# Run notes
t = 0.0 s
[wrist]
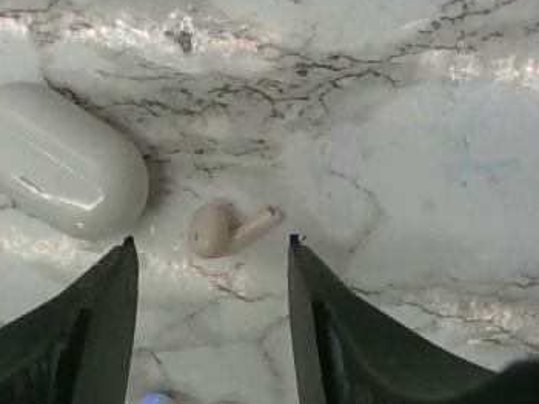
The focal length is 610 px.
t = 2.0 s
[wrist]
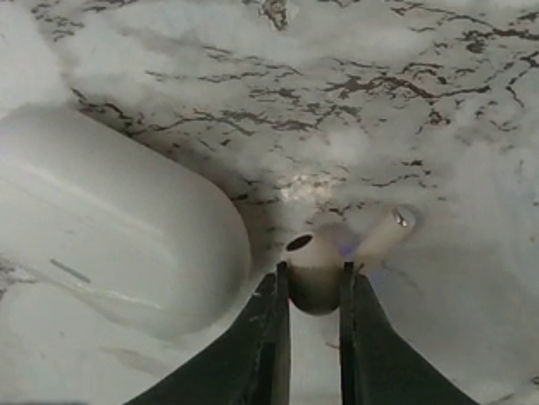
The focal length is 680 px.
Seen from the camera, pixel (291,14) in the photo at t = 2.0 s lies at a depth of fourteen centimetres.
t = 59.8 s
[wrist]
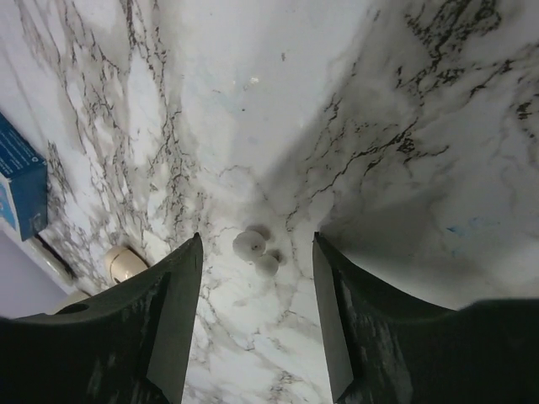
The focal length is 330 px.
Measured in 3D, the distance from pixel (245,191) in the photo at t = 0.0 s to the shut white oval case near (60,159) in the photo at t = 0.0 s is six centimetres.
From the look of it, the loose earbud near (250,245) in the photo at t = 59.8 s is seventeen centimetres from the camera.
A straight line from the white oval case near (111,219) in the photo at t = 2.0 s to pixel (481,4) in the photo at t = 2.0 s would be nine centimetres long.
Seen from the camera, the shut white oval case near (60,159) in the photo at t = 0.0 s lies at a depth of nineteen centimetres.
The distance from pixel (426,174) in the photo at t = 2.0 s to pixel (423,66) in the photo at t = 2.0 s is two centimetres.
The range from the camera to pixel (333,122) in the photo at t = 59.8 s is eleven centimetres.
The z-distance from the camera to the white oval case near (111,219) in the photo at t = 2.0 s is fifteen centimetres.
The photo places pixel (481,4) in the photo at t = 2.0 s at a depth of thirteen centimetres.
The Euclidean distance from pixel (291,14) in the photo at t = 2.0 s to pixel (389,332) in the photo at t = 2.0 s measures seven centimetres.
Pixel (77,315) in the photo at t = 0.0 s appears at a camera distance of ten centimetres.
